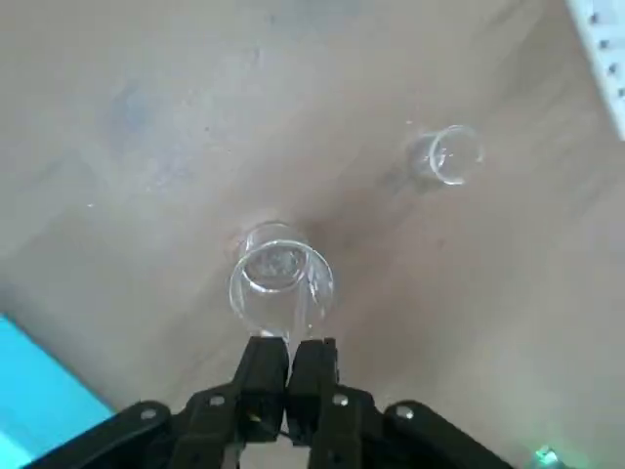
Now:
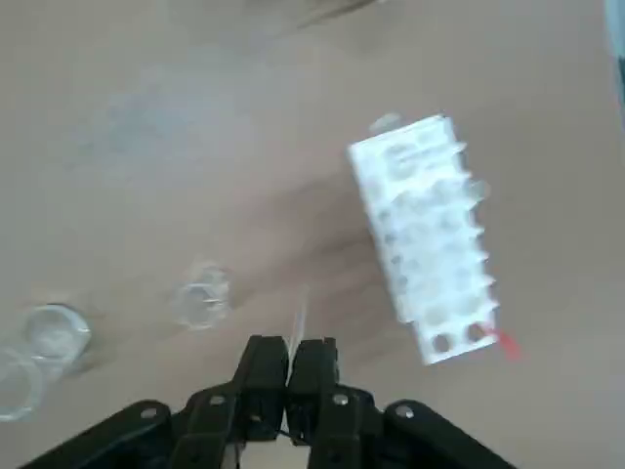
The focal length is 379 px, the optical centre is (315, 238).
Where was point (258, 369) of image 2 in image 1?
on the gripper
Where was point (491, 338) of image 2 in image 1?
out of view
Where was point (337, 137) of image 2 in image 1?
out of view
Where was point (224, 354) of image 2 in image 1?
[450, 236]
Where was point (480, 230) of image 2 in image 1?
out of view
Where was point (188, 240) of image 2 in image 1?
[395, 109]
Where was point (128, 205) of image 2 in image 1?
[324, 83]
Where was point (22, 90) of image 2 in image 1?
out of view
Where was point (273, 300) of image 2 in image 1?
[491, 157]
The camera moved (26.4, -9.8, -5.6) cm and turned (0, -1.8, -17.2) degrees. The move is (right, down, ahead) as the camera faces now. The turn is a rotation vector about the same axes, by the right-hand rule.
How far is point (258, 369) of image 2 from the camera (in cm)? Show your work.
Match in image 1: it moves with the camera, so can't triangulate
Estimated depth ~ 11.8 cm
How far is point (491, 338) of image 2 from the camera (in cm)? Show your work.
Match in image 1: out of view, so can't triangulate
Estimated depth ~ 36.8 cm
